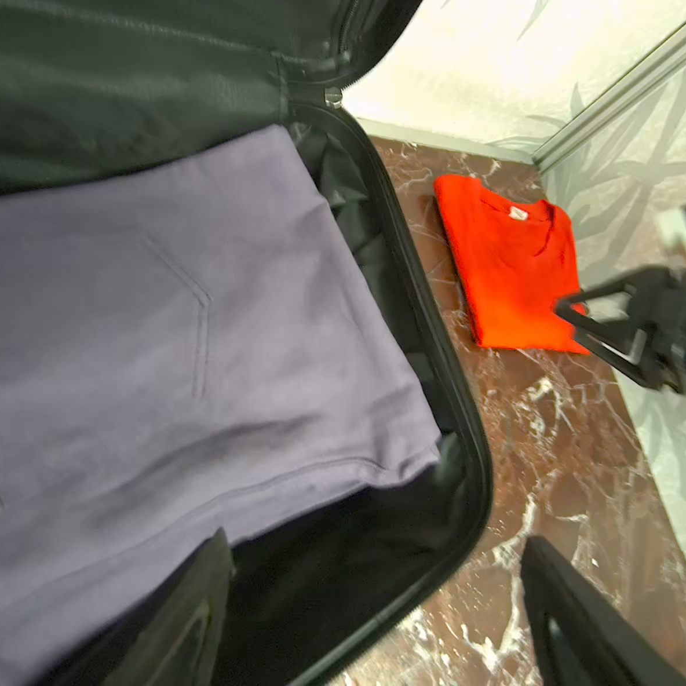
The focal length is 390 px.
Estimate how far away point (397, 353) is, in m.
0.288
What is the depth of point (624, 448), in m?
0.562
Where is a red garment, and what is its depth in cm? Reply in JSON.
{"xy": [513, 257], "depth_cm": 53.1}
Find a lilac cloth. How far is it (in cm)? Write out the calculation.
Pixel: (116, 371)
Edge pixels: (42, 191), (139, 599)
Size in the image = sqrt((139 - 42)**2 + (599 - 191)**2) = 419 px
Real size ~ 22.6 cm
Distance from the camera = focal length * real size / size in the image = 390 * 22.6 / 419 = 21.0 cm
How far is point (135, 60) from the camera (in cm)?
22.5
